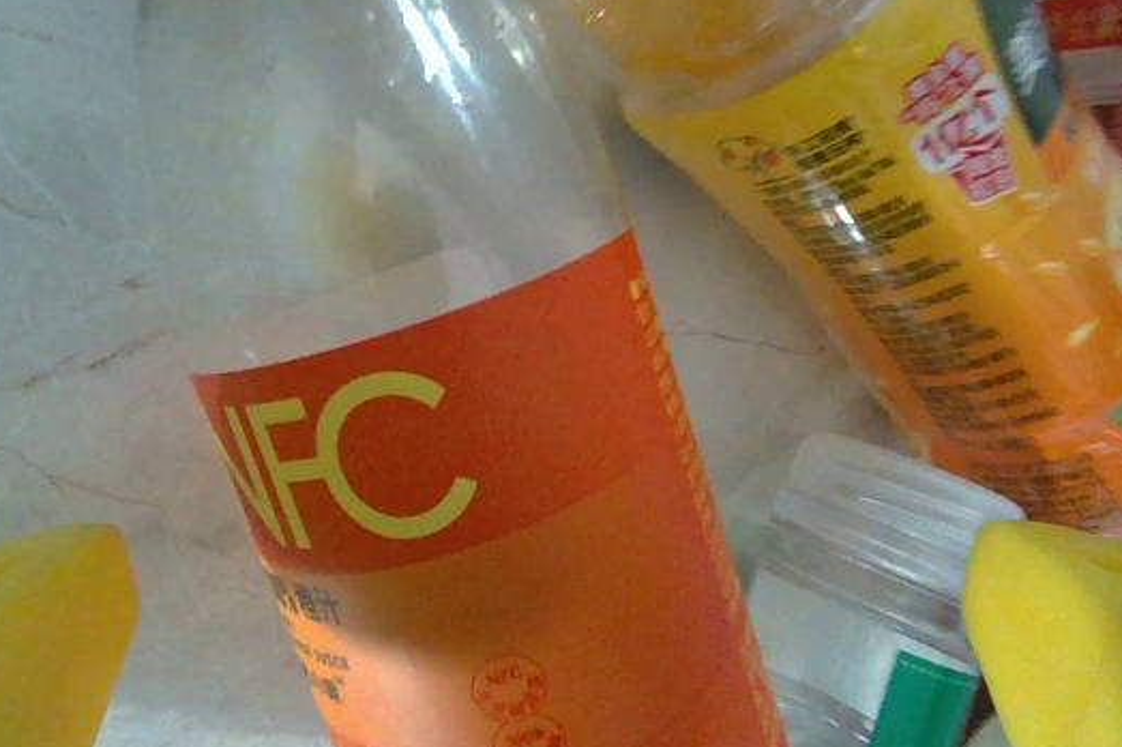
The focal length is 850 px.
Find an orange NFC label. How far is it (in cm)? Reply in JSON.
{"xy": [479, 503], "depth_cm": 8.4}
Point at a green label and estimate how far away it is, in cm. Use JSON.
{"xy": [1013, 20], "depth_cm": 11.5}
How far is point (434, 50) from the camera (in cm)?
9.3
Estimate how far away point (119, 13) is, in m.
0.118
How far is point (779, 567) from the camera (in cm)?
15.1
